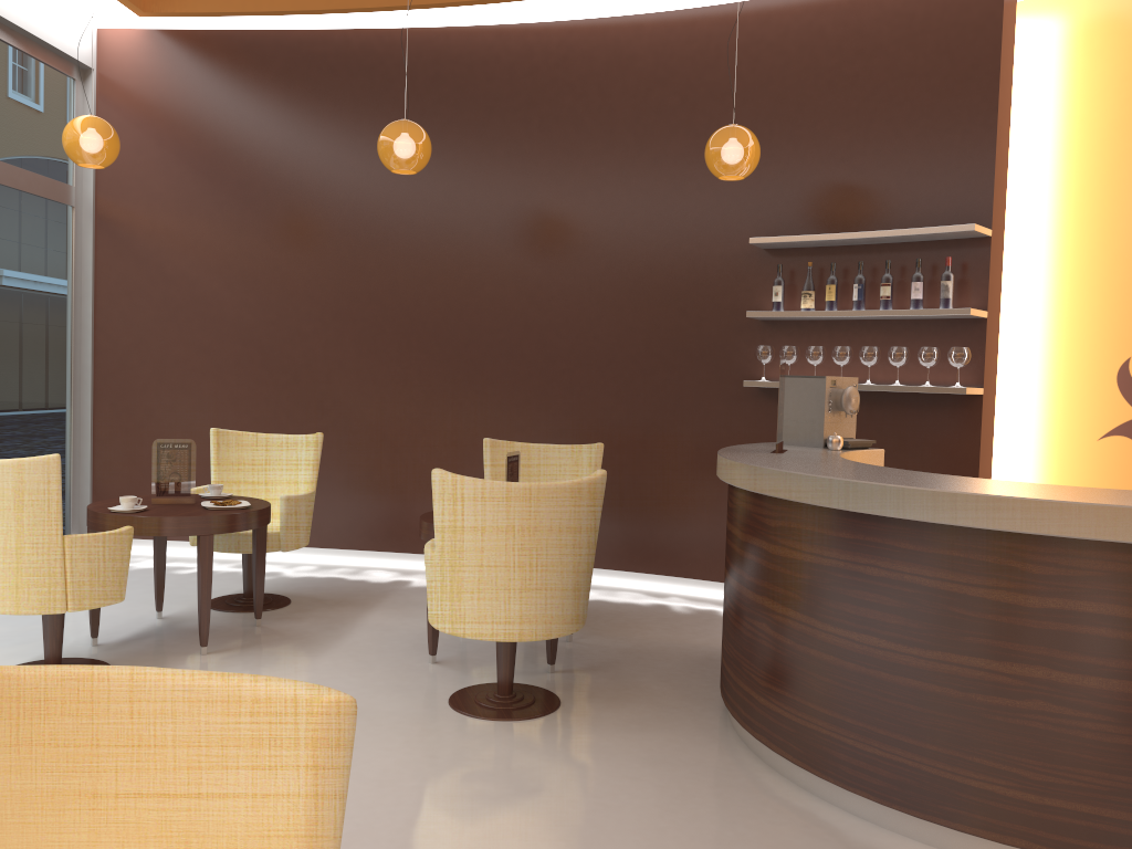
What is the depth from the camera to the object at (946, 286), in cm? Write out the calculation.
Edges: (948, 256), (946, 309)
Actual size parallel to the image plane ≈ 29.2 cm
Size in pixels = √((948 - 946)² + (309 - 256)²) = 53 px
Focal length ≈ 980 px
Distance = focal length × actual size / size in pixels = 980 × 29.2 / 53 = 539.9 cm
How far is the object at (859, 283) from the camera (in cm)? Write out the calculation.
Edges: (860, 260), (858, 310)
Actual size parallel to the image plane ≈ 29.3 cm
Size in pixels = √((860 - 858)² + (310 - 260)²) = 50 px
Distance = focal length × actual size / size in pixels = 980 × 29.3 / 50 = 574.3 cm
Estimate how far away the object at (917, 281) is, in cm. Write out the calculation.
Edges: (917, 258), (917, 309)
Actual size parallel to the image plane ≈ 28.8 cm
Size in pixels = 309 - 258 = 51 px
Distance = focal length × actual size / size in pixels = 980 × 28.8 / 51 = 553.4 cm
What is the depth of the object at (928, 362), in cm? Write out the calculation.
Edges: (928, 346), (926, 387)
Actual size parallel to the image plane ≈ 22.9 cm
Size in pixels = √((928 - 926)² + (387 - 346)²) = 41 px
Distance = focal length × actual size / size in pixels = 980 × 22.9 / 41 = 547.4 cm
